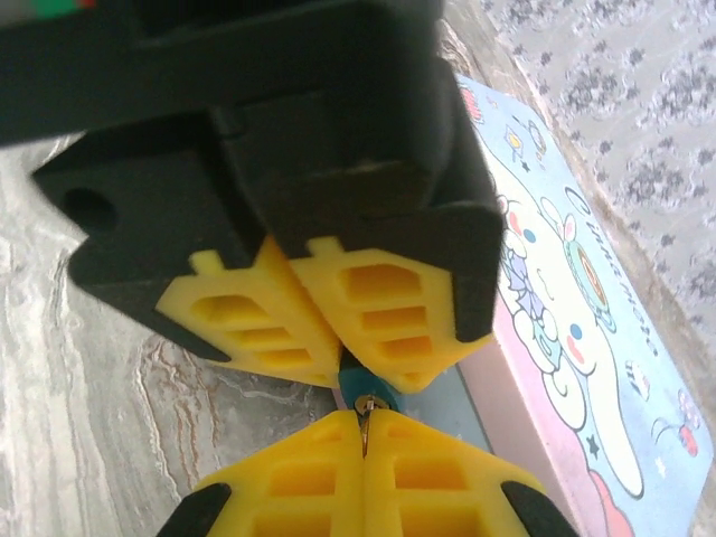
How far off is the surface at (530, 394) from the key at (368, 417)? roughly 5.5 cm
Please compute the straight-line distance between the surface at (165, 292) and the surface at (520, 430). Best guess: 9.9 cm.
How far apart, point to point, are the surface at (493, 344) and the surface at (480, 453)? I'd say 5.2 cm.
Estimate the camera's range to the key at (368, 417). About 8.6 cm from the camera.
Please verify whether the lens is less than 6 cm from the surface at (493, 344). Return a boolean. false
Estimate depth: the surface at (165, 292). Estimated at 5.9 cm.
